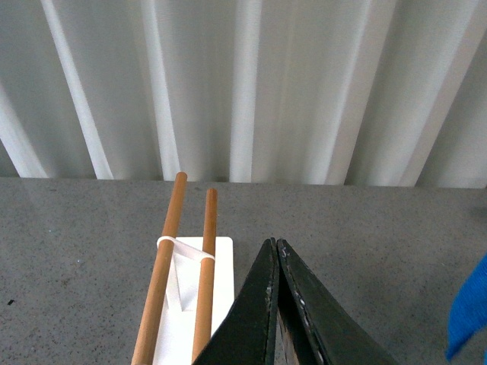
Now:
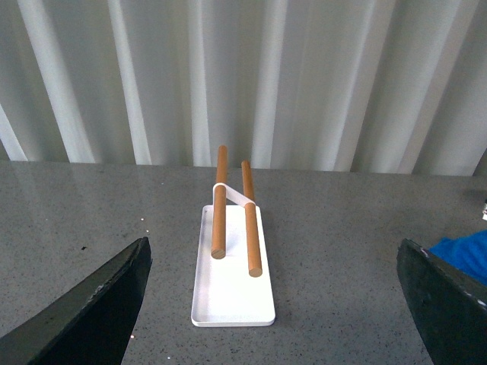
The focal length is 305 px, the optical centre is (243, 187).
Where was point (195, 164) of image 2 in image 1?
[165, 178]
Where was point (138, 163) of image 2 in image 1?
[98, 177]
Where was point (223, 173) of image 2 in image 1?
[172, 219]
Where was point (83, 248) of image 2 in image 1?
[10, 302]
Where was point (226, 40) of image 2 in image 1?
[190, 34]
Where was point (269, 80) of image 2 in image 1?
[246, 83]
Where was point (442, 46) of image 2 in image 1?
[459, 39]
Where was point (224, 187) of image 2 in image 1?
[170, 241]
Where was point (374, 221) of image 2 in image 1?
[370, 255]
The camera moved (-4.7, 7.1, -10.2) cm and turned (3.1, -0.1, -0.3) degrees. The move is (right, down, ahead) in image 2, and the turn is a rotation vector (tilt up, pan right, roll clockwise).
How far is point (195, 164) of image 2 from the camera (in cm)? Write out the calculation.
Match in image 1: (165, 178)
Lens distortion: small
Corrected for the turn = (165, 178) rotated by (-3.1, 0.1, 0.3) degrees = (166, 194)
Disparity in y = 194 - 164 = 30 px
Pixels from centre = 194 - 187 = 7 px
Depth = (focal length · move down - pixels from centre · move ahead) / disparity = (305 · 7.1 - 7 · (-10.2)) / 30 = (2165.5 - (-71.4)) / 30 = 2236.9 / 30 = 74.6 cm
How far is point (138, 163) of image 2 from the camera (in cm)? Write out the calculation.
Match in image 1: (98, 177)
Lens distortion: small
Corrected for the turn = (98, 177) rotated by (-3.1, 0.1, 0.3) degrees = (99, 193)
Disparity in x = 99 - 138 = -39 px
Pixels from centre = 99 - 243 = -144 px
Depth = (focal length · move right - pixels from centre · move ahead) / disparity = (305 · (-4.7) - (-144) · (-10.2)) / (-39) = (-1433.5 - 1468.8) / (-39) = -2902.3 / (-39) = 74.4 cm
